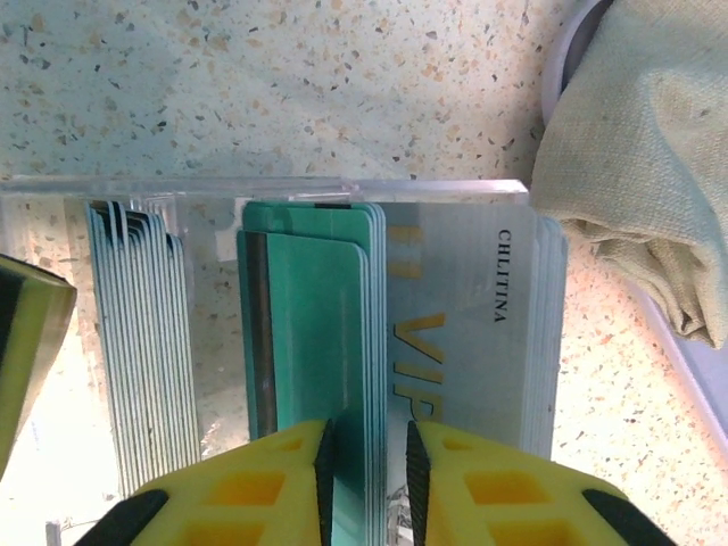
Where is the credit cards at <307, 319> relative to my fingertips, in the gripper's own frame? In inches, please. Measured from the fingertips in the gripper frame, the credit cards at <307, 319> lie 0.5 inches to the left, 0.9 inches up and 0.5 inches forward.
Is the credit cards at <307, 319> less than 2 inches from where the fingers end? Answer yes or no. yes
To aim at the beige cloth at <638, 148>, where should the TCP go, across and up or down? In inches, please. I'd say 2.7 inches to the right and 2.0 inches up.
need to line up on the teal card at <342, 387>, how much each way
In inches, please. The offset is 0.2 inches to the left and 0.5 inches up.
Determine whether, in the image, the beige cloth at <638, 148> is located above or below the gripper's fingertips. The beige cloth at <638, 148> appears above the gripper's fingertips in the image.
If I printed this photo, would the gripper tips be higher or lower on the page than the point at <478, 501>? In the photo, the gripper tips appear higher than the point at <478, 501>.
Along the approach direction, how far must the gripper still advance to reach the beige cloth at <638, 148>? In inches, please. Still 2.0 inches.
